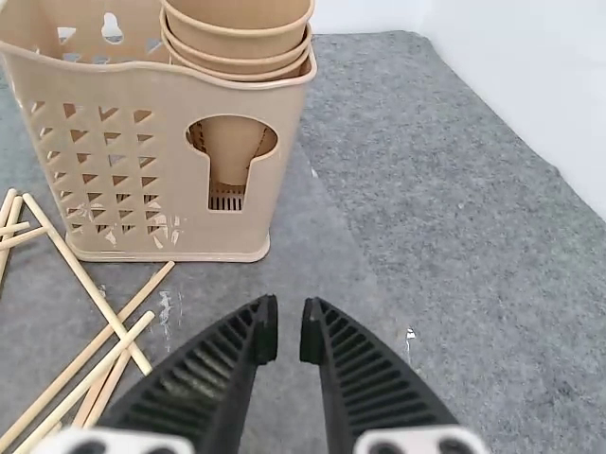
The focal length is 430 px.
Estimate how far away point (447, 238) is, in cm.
40.2
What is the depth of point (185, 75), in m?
0.200
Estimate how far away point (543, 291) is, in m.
0.389
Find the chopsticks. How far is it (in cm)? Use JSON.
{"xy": [102, 306], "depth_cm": 27.5}
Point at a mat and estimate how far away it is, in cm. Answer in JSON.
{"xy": [454, 218], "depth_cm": 42.3}
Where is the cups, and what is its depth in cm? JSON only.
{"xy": [238, 40], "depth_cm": 19.7}
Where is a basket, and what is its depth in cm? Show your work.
Pixel: (115, 142)
Edges: (29, 129), (296, 131)
Apparent size = sqrt((296 - 29)**2 + (131 - 129)**2) = 267 px
Real size ~ 13.7 cm
Distance = focal length * real size / apparent size = 430 * 13.7 / 267 = 22.1 cm
